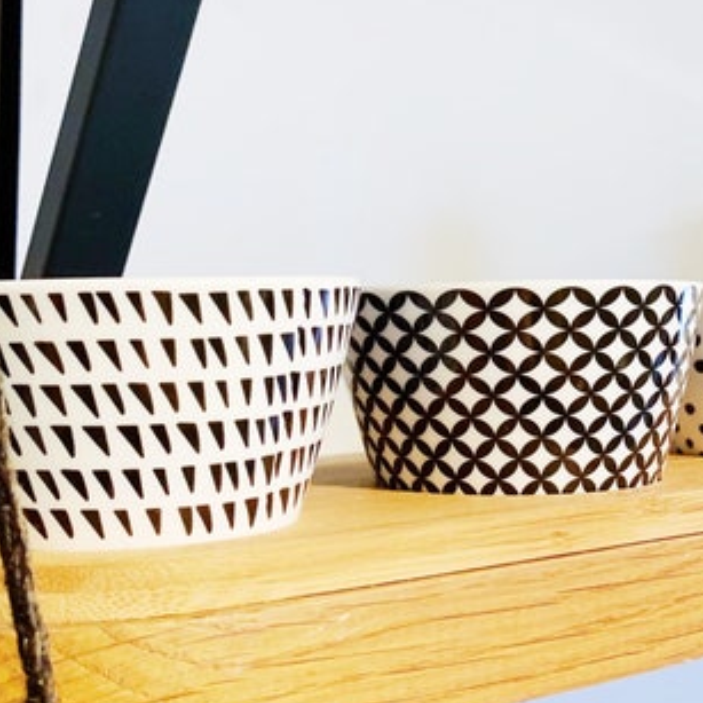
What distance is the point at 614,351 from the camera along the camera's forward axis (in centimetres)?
40

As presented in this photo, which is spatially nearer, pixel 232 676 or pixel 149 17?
pixel 232 676

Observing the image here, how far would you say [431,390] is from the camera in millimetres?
418

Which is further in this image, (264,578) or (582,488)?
(582,488)

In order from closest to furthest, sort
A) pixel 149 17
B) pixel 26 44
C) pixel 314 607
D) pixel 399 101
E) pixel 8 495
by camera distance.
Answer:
pixel 8 495 → pixel 314 607 → pixel 149 17 → pixel 26 44 → pixel 399 101

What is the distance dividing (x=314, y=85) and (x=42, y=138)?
0.13 metres

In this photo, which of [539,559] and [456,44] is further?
[456,44]

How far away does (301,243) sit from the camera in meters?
0.60

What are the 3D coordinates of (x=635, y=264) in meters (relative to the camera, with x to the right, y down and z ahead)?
(0.15, -0.05, 0.70)

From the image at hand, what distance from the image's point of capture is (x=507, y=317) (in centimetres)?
40

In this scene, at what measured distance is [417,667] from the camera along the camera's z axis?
32cm

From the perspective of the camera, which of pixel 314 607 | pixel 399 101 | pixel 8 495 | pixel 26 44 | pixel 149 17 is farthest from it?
pixel 399 101

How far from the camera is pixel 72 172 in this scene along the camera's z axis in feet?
1.29

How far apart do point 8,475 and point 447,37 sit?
440mm

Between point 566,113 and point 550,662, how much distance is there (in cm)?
40

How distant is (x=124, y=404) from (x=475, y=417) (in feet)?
0.43

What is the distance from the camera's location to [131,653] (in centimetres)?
29

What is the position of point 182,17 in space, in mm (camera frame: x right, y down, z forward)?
(-49, -96, 389)

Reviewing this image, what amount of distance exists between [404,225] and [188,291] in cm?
32

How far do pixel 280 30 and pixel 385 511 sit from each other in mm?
276

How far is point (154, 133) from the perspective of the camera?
40cm

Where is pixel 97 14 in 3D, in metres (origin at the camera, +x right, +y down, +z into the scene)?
(-0.07, -0.10, 0.39)

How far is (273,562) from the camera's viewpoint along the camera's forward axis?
1.05 ft
